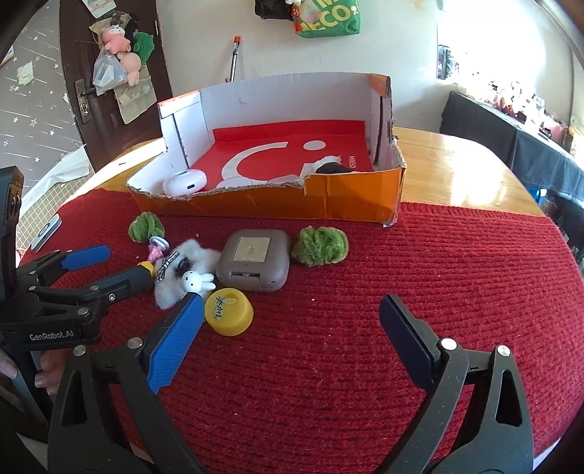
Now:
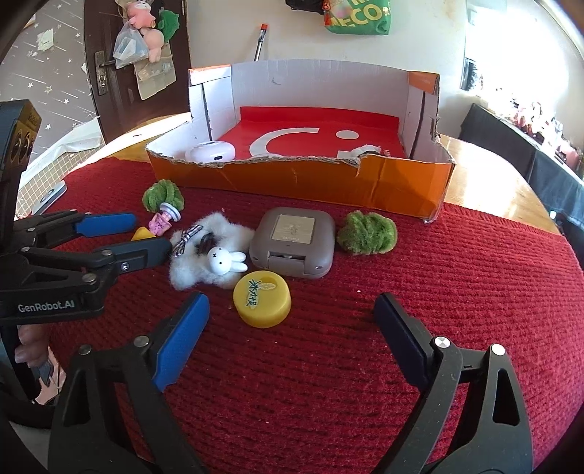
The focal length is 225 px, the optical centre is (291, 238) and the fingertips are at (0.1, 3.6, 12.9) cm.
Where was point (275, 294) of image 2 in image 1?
[236, 307]
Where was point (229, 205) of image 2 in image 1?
[202, 230]
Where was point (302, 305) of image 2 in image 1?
[263, 315]
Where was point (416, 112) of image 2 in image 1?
[377, 115]
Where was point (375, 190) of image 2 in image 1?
[327, 204]
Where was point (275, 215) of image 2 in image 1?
[236, 238]
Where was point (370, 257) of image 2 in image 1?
[325, 267]
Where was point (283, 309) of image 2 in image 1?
[243, 320]
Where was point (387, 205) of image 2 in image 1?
[344, 215]
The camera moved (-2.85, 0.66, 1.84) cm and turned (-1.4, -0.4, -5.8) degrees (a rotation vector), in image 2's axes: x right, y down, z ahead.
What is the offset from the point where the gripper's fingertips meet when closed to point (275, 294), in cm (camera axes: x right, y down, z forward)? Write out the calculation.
In image 1: (236, 307)
Lens distortion: too large to triangulate
Depth by eye ≈ 11.2 cm
Right of the camera = (x - centre x) · depth / focal length = (275 - 291) · 11.2 / 225 = -0.8 cm
Down from the camera = (y - centre y) · depth / focal length = (294 - 238) · 11.2 / 225 = 2.8 cm
Offset = (right, down, depth) - fingertips = (-0.8, 2.8, 11.2) - (0.1, 3.6, 12.9) = (-0.9, -0.8, -1.7) cm
Would the fingertips close on that exact spot? maybe
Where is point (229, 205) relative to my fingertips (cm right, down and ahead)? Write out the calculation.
In image 1: (202, 230)
Lens distortion: too large to triangulate
Depth by eye ≈ 18.1 cm
Right of the camera ≈ -5.2 cm
Down from the camera ≈ -2.7 cm
Offset = (right, down, depth) - fingertips = (-5.2, -2.7, 18.1) - (0.1, 3.6, 12.9) = (-5.3, -6.3, 5.2) cm
Would the fingertips close on that exact spot? no
